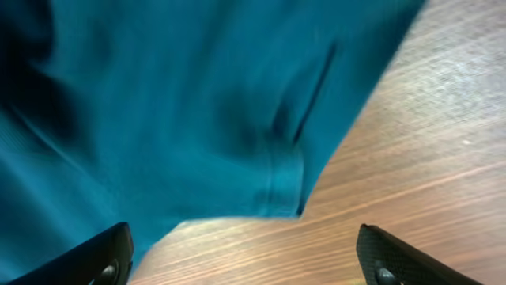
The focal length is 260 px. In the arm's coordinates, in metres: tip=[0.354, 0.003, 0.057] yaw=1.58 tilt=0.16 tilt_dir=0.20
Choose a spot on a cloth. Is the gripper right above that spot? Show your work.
Cloth: pixel (182, 103)
Spot straight below the gripper: (247, 136)
Error right in the image ≈ -0.036 m
Error up in the image ≈ 0.021 m
Image right, in the arm's axes = (cos(yaw), sin(yaw)) = (cos(1.58), sin(1.58)) = (-0.009, 1.000)
Image up, in the arm's axes = (-sin(yaw), cos(yaw)) = (-1.000, -0.009)
Move = error right × image right + error up × image up = -0.036 × (-0.009, 1.000) + 0.021 × (-1.000, -0.009) = (-0.021, -0.036) m
New position = tip + move = (0.354, 0.003) + (-0.021, -0.036) = (0.333, -0.033) m
Distance to move = √((-0.021)² + (-0.036)²) = 0.042 m
Lined up (within 0.02 m)? 0.042 ≥ 0.02, so no
